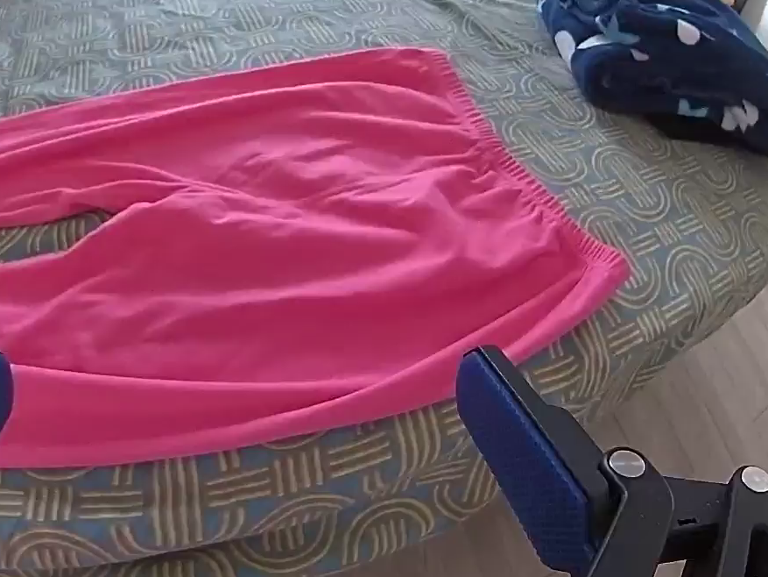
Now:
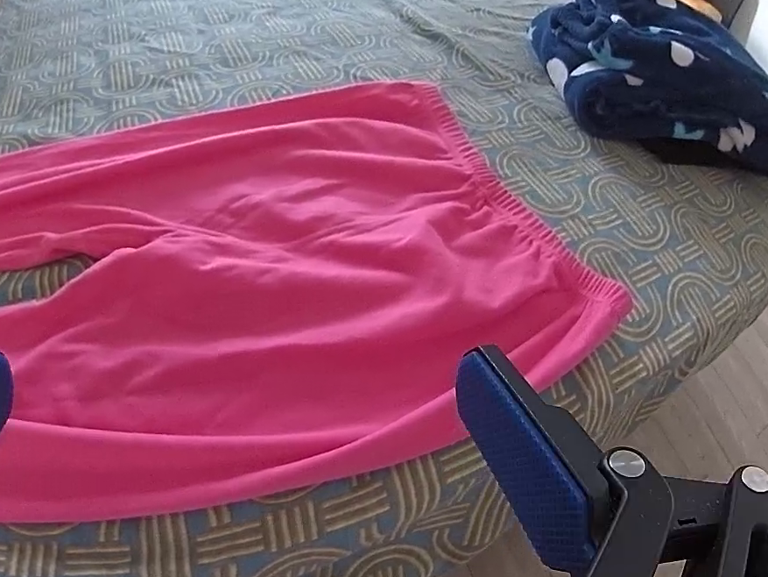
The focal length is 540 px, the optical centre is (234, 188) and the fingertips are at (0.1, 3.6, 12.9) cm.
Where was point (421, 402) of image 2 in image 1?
[424, 355]
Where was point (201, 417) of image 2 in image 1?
[214, 364]
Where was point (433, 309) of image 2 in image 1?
[437, 267]
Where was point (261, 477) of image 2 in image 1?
[270, 423]
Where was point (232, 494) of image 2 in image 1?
[242, 439]
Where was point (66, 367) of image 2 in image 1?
[84, 316]
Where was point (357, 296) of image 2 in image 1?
[365, 252]
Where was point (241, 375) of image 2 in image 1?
[252, 325]
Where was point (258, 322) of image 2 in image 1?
[270, 274]
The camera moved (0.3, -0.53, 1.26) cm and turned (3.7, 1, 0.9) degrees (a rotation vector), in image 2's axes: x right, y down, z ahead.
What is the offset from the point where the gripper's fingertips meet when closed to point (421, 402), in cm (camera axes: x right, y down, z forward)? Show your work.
In image 1: (424, 355)
Lens distortion: too large to triangulate
Depth by eye ≈ 26.6 cm
Right of the camera ≈ 10.2 cm
Down from the camera ≈ 11.7 cm
Offset = (right, down, depth) - fingertips = (10.2, 11.7, 26.6) - (0.1, 3.6, 12.9) = (10.1, 8.1, 13.7) cm
Would closing now pinch that exact spot? no
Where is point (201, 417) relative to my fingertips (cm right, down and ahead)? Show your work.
In image 1: (214, 364)
Lens distortion: too large to triangulate
Depth by eye ≈ 26.9 cm
Right of the camera ≈ -1.8 cm
Down from the camera ≈ 12.2 cm
Offset = (right, down, depth) - fingertips = (-1.8, 12.2, 26.9) - (0.1, 3.6, 12.9) = (-1.9, 8.6, 14.0) cm
Would closing now pinch that exact spot? no
